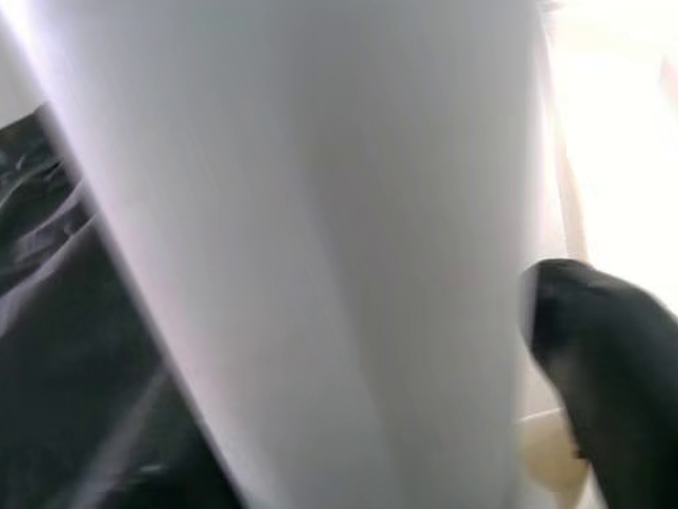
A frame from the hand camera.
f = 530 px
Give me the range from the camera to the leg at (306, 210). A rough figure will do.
Roughly 6 cm from the viewpoint.
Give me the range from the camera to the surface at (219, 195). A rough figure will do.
Roughly 6 cm from the viewpoint.
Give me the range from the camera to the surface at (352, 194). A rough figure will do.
Roughly 6 cm from the viewpoint.
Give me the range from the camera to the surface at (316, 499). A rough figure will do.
Roughly 6 cm from the viewpoint.
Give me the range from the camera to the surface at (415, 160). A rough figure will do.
Roughly 6 cm from the viewpoint.
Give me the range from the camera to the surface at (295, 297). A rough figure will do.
Roughly 6 cm from the viewpoint.
